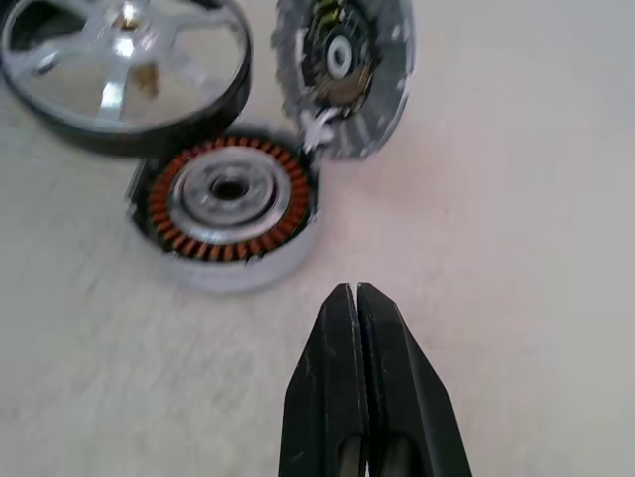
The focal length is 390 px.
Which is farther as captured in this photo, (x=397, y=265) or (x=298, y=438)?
(x=397, y=265)

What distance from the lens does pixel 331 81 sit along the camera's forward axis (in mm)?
174

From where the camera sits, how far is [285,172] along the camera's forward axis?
0.190m

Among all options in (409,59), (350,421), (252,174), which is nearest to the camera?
(350,421)

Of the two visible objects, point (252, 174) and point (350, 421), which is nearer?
point (350, 421)

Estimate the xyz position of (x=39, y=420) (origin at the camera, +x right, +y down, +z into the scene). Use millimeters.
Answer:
(-99, 66, 140)

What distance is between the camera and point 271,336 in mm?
164

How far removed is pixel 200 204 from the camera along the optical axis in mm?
176

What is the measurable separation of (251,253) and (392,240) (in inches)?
2.83

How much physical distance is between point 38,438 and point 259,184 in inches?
5.08

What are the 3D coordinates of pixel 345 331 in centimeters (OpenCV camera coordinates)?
(0.7, 1.8, 7.7)

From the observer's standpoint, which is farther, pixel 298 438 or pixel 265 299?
pixel 265 299

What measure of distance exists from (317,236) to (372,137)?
0.189ft

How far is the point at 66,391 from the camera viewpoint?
146mm

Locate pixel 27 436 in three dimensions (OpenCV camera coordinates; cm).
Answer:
(-10.1, 7.0, 13.7)

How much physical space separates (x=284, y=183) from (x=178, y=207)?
50mm

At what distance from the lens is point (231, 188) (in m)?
0.183

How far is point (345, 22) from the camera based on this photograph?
156 mm

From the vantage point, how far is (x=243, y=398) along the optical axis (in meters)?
0.149

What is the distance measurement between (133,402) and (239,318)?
0.165ft

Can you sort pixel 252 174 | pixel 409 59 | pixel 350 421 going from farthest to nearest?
pixel 252 174 > pixel 409 59 > pixel 350 421

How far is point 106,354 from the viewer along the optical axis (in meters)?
0.155

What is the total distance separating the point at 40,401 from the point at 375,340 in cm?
13.9
